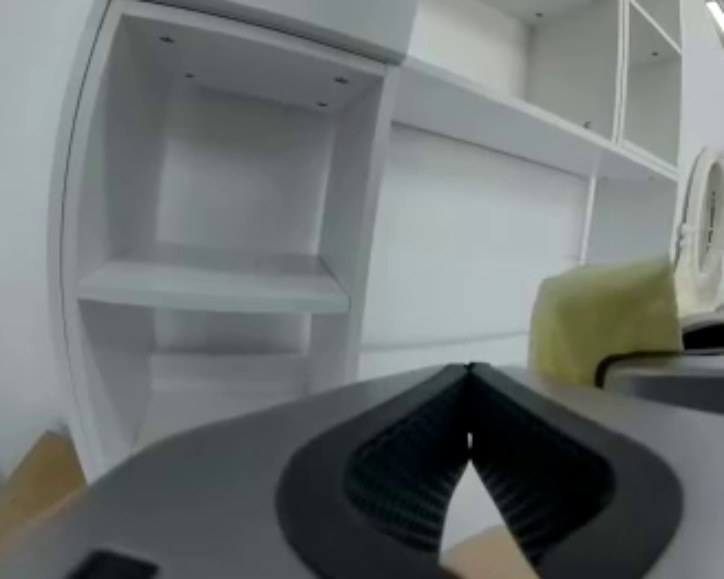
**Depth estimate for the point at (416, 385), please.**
10.4 centimeters

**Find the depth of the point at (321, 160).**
53.2 centimeters

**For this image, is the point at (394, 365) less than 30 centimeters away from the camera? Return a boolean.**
false

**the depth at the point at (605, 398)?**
7.2 centimeters

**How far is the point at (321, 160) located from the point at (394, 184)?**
13.8 centimeters

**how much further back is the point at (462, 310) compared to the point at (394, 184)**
12.6 centimeters

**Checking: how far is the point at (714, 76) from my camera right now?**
83.3 centimeters

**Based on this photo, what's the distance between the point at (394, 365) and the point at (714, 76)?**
206.0 centimeters

